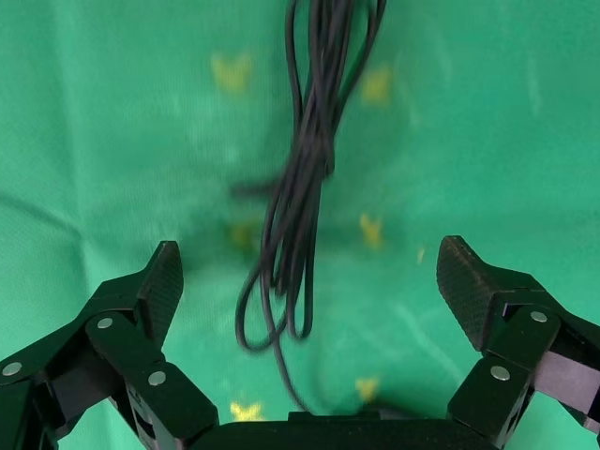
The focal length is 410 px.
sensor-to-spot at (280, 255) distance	0.17 m.
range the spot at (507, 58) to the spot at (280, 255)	0.13 m.
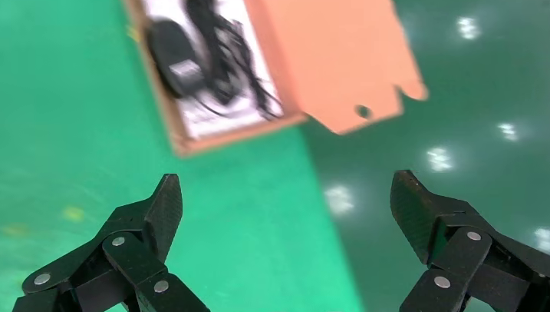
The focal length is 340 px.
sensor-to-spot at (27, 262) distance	0.34 m.
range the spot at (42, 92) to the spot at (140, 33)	0.14 m.
